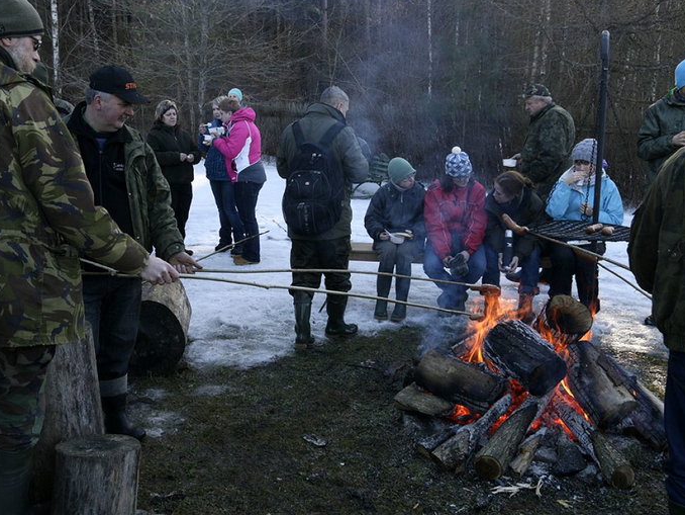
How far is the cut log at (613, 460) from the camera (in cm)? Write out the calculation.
Edge pixels: (591, 438), (633, 483)
Physical size: about 33.4 cm
Apparent size = sqrt((633 - 591)^2 + (483 - 438)^2) = 62 px
Focal length: about 680 px
Depth = focal length * physical size / apparent size = 680 * 33.4 / 62 = 366.3 cm
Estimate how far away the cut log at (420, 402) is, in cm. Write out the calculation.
Edge pixels: (399, 390), (447, 415)
Physical size: about 34.2 cm
Apparent size = sqrt((447 - 399)^2 + (415 - 390)^2) = 54 px
Depth = focal length * physical size / apparent size = 680 * 34.2 / 54 = 430.7 cm
